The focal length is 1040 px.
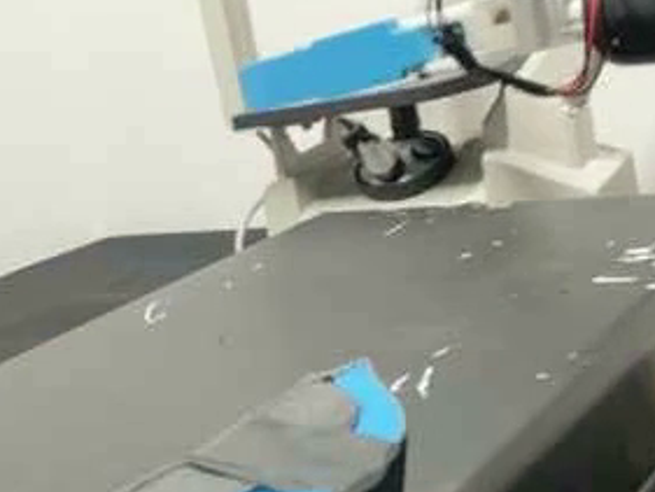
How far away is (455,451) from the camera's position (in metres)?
0.291

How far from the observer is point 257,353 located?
1.320 feet

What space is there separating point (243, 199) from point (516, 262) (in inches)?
29.93

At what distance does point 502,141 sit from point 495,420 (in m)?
0.437

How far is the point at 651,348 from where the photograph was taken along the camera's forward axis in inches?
14.20

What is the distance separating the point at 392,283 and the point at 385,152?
0.283 metres

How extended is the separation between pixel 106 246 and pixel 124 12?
294 millimetres

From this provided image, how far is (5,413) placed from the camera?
388 mm

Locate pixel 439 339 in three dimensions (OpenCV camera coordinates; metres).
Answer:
(0.040, 0.034, 0.381)

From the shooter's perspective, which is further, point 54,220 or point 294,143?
point 54,220

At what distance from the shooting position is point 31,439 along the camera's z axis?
0.356m

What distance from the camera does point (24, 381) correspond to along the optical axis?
424 mm

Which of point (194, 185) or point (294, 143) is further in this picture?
point (194, 185)

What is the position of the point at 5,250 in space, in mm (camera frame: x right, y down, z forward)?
(-403, 5, 1271)

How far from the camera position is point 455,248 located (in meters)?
0.496

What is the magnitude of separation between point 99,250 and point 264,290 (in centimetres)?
83.2

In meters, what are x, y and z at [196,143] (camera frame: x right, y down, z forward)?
(-0.152, -0.120, 1.207)

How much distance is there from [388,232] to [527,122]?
0.196 meters

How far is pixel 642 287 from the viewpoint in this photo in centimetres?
39.2

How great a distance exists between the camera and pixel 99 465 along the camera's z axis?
0.326m
